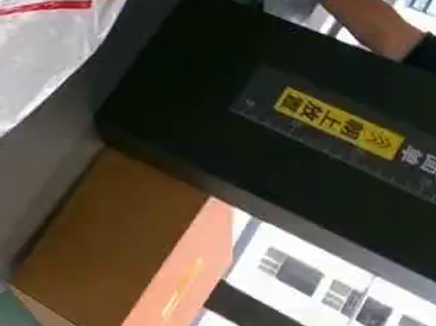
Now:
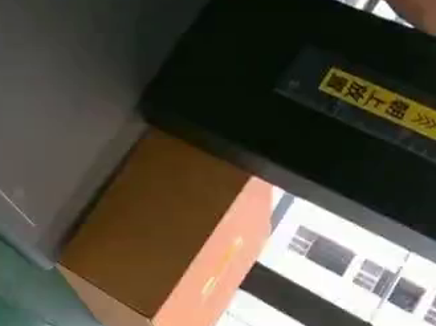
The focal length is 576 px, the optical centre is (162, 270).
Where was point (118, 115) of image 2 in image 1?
[71, 135]
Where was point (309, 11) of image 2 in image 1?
[265, 31]
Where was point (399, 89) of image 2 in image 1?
[353, 110]
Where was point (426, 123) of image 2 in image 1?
[380, 143]
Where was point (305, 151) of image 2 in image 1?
[261, 171]
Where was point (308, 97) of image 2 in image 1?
[263, 117]
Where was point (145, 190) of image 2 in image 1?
[101, 210]
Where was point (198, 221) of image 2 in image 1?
[155, 242]
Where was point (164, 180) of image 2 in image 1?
[121, 200]
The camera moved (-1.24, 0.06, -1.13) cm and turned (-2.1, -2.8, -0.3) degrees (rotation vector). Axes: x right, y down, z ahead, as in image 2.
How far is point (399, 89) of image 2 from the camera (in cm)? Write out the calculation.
Match in image 1: (353, 110)
Lens distortion: small
With the camera's turn undone = (353, 110) rotated by (2.1, 2.8, 0.3) degrees = (388, 85)
Disparity in x = 388 - 399 = -11 px
Pixels from centre = 388 - 162 = 226 px
Depth = (focal length · move right - pixels from centre · move ahead) / disparity = (576 · (-1.24) - 226 · (-1.13)) / (-11) = (-714.24 - (-255.38)) / (-11) = -458.86 / (-11) = 41.7 cm
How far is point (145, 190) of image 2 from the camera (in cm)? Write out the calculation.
Match in image 1: (101, 210)
Lens distortion: small
With the camera's turn undone = (101, 210) rotated by (2.1, 2.8, 0.3) degrees = (130, 189)
Disparity in x = 130 - 145 = -15 px
Pixels from centre = 130 - 162 = -32 px
Depth = (focal length · move right - pixels from centre · move ahead) / disparity = (576 · (-1.24) - (-32) · (-1.13)) / (-15) = (-714.24 - 36.16) / (-15) = -750.4 / (-15) = 50.0 cm
